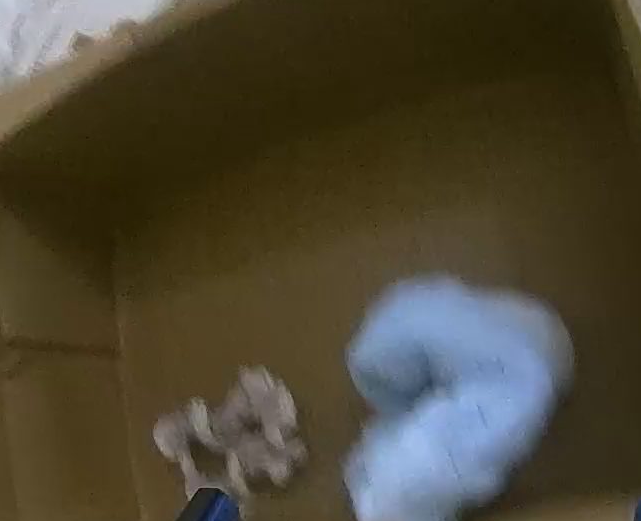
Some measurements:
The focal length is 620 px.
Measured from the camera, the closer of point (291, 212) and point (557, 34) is point (557, 34).
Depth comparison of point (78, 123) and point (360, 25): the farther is point (78, 123).
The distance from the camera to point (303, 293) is 0.273 meters.
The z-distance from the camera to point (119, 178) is 0.305 meters.
